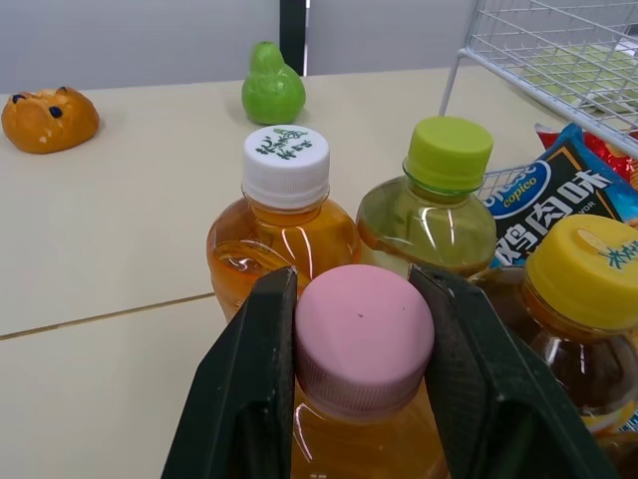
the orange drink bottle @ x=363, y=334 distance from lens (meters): 0.08
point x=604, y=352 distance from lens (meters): 0.11
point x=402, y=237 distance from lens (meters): 0.16
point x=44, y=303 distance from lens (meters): 0.26
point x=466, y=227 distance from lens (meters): 0.15
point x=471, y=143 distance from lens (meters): 0.14
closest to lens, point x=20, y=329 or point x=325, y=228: point x=325, y=228
